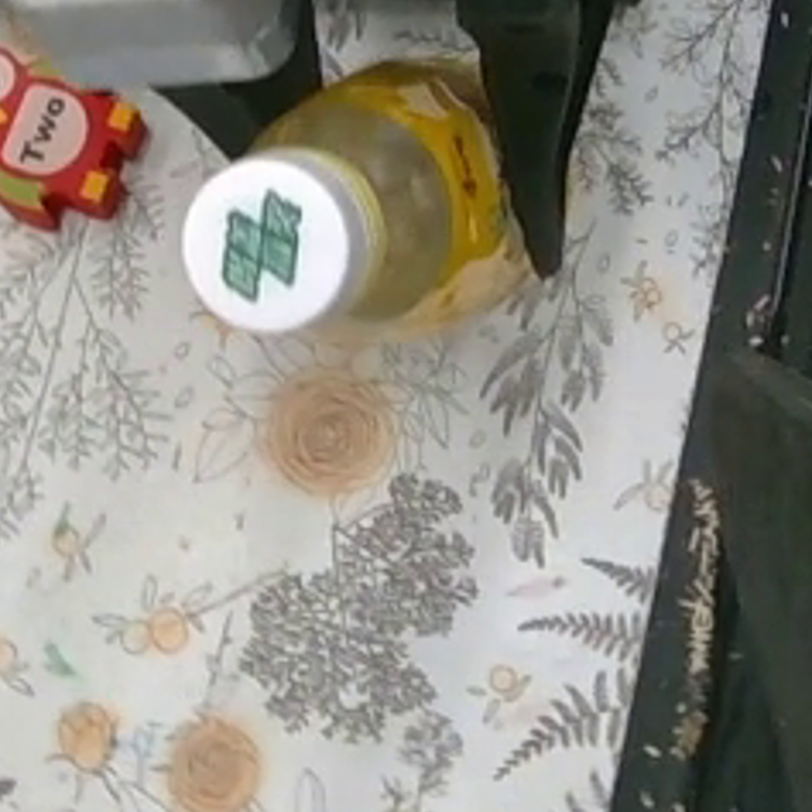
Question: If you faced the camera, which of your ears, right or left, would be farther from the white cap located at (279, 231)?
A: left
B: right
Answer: A

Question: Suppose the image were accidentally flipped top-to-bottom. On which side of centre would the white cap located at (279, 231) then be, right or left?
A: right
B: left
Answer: B

